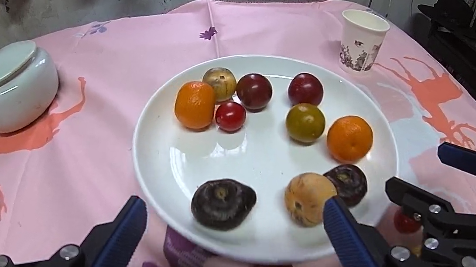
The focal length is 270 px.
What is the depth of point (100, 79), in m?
0.329
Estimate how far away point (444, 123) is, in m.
0.283
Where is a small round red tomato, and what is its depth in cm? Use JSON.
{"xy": [230, 116], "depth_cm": 26.3}
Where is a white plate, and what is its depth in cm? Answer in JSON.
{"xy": [174, 159], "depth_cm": 24.9}
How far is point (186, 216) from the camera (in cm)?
19.4
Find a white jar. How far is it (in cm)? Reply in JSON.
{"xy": [16, 85], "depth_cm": 24.4}
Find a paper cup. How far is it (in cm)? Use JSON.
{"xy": [365, 30], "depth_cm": 30.7}
